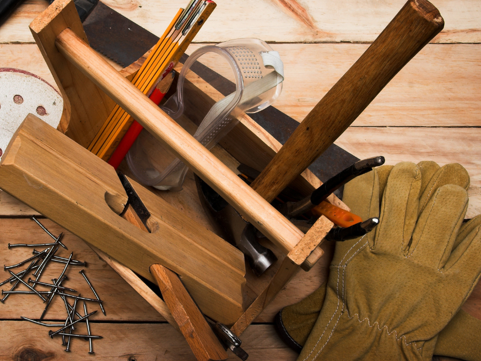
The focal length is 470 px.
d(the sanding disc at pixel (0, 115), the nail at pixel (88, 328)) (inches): 10.9
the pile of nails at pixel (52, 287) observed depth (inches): 22.4
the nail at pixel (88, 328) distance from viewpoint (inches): 22.1
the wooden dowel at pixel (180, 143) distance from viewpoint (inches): 16.1
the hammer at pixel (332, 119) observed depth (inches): 15.6
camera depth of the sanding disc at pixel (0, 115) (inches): 22.7
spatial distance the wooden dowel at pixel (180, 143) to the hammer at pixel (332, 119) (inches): 5.1
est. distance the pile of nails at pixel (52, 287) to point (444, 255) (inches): 18.3
